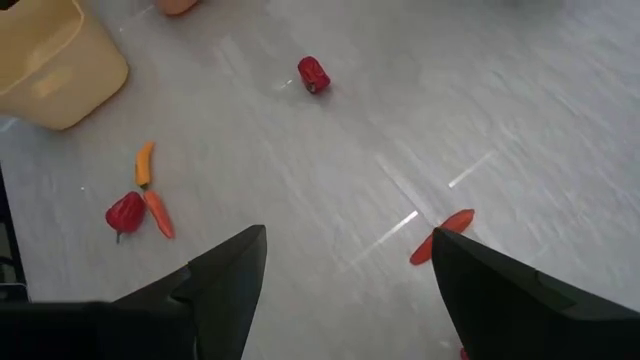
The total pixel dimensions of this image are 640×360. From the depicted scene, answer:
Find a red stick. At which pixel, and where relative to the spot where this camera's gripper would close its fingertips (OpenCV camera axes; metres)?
(459,221), offset (0.093, 0.011, 0.132)

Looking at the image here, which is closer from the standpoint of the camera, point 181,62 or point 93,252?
point 93,252

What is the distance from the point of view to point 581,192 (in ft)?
0.769

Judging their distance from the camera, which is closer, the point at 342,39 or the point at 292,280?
the point at 292,280

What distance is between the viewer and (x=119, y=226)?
1.000 feet

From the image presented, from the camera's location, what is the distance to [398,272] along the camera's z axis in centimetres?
24.8

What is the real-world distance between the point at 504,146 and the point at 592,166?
0.199ft

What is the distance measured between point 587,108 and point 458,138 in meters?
0.099

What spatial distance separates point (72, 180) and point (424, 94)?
390mm

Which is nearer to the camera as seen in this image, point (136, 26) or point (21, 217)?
point (21, 217)

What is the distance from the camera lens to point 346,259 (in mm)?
261

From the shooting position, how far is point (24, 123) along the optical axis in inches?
16.47

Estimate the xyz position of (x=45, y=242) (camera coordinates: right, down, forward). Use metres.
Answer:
(-0.295, 0.065, 0.343)

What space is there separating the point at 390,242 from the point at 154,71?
34.3 cm

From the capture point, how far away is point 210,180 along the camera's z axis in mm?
318

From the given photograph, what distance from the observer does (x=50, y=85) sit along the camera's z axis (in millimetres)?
331

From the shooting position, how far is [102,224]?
1.092 ft

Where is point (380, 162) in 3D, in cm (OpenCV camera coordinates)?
(5.2, -1.7, 28.1)
